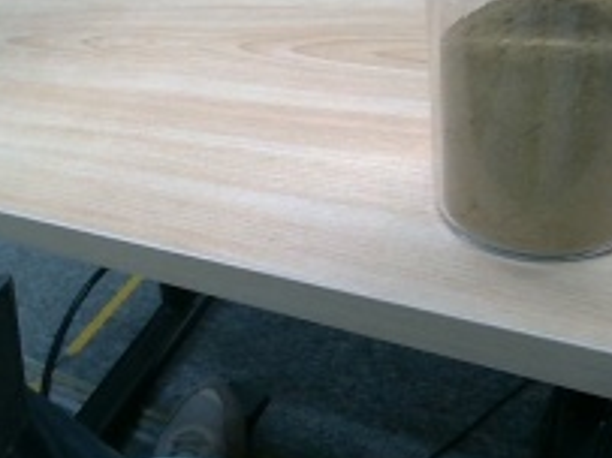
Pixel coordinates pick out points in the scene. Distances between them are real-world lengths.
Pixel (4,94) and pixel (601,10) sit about 22.6 centimetres from each other.
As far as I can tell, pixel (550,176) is 13.0 centimetres from the camera.
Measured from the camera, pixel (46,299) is 93.5 centimetres away.
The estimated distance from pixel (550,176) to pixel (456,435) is 59.5 centimetres.
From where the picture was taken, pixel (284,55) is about 24.5 centimetres away.
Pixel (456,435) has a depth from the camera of 67.2 centimetres.
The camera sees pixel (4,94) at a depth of 25.8 centimetres.
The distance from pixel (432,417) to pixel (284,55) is 53.8 centimetres.
